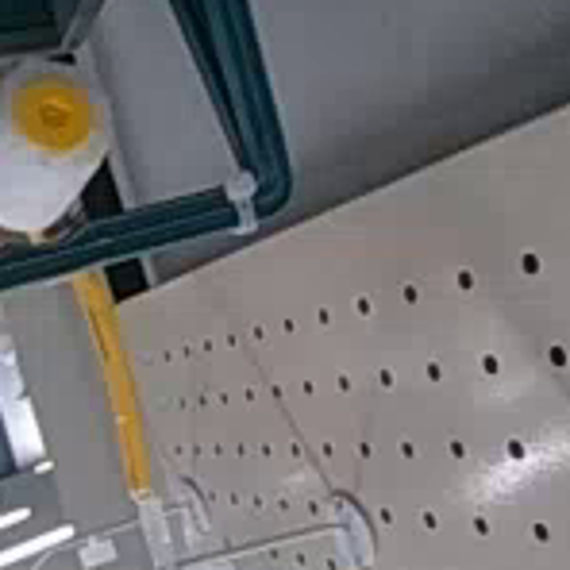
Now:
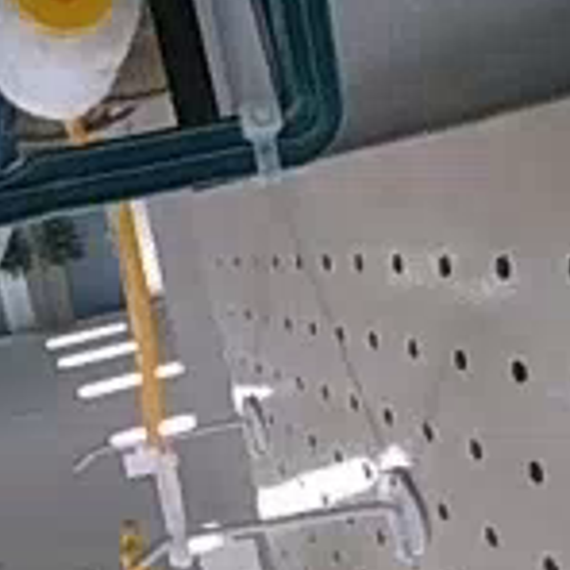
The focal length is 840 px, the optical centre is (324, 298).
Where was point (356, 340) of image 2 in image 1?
[292, 393]
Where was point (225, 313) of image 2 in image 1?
[157, 409]
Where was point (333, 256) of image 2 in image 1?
[264, 325]
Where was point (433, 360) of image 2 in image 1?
[363, 386]
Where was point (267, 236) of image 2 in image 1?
[199, 324]
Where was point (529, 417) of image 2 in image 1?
[446, 406]
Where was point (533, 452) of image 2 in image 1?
[453, 433]
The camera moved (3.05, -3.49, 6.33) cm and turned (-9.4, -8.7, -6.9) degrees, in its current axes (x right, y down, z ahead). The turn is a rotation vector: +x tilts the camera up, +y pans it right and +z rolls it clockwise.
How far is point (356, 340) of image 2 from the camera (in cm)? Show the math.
In image 1: (292, 393)
Lens distortion: small
Without the rotation = (292, 393) rotated by (9.4, 8.7, 6.9) degrees = (417, 258)
Parallax in y = 258 − 340 = -82 px
Pixels from centre = 258 − 298 = -40 px
Depth = (focal length × move down − pixels from centre × move ahead) ÷ parallax = (840 × (-3.49) − (-40) × 6.33) ÷ (-82) = (-2931.6 − (-253.2)) ÷ (-82) = -2678.4 ÷ (-82) = 32.7 cm
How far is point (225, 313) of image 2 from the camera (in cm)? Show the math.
In image 1: (157, 409)
Lens distortion: small
Without the rotation = (157, 409) rotated by (9.4, 8.7, 6.9) degrees = (284, 257)
Parallax in x = 284 − 225 = 59 px
Pixels from centre = 284 − 324 = -40 px
Depth = (focal length × move right − pixels from centre × move ahead) ÷ parallax = (840 × 3.05 − (-40) × 6.33) ÷ 59 = (2562 − (-253.2)) ÷ 59 = 2815.2 ÷ 59 = 47.7 cm
